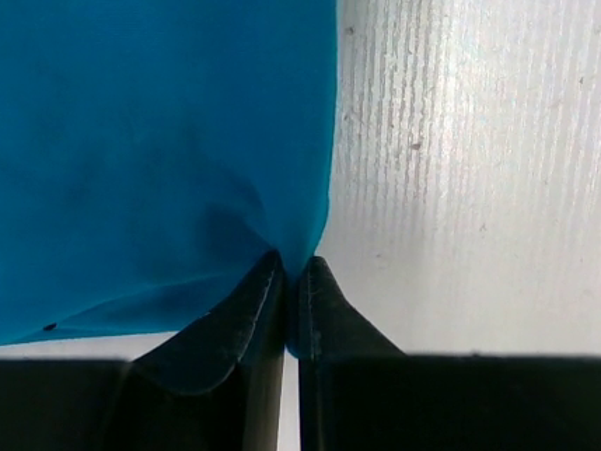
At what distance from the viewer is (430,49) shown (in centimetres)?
15.4

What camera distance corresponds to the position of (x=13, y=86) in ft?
0.490

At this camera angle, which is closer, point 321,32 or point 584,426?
point 584,426

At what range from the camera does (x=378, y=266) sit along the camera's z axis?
0.575 feet

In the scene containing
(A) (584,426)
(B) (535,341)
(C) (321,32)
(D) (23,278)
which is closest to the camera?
(A) (584,426)

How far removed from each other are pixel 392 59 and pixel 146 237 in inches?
3.50

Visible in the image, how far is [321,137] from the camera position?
15.8 centimetres

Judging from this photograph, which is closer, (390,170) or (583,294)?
(390,170)

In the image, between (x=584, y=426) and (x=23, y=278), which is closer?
(x=584, y=426)

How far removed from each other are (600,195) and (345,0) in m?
0.104

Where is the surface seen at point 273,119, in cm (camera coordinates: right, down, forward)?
(-0.7, -3.0, 15.5)

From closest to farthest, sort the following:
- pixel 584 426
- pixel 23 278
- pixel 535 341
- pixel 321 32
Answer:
pixel 584 426, pixel 321 32, pixel 23 278, pixel 535 341

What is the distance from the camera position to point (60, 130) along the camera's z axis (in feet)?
0.504

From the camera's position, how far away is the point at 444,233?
0.174 m

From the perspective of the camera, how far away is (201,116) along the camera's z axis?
0.504 feet

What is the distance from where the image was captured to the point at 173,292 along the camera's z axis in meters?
0.172

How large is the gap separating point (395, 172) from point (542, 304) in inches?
2.85

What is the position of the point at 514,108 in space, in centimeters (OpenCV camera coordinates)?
(6.5, -3.5, 16.2)

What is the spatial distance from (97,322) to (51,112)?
2.61 inches

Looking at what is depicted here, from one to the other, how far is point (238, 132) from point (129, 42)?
37mm

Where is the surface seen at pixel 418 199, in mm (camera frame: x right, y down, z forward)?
(37, -8, 169)

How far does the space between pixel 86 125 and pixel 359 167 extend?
7.9cm

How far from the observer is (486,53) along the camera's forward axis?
6.14 inches
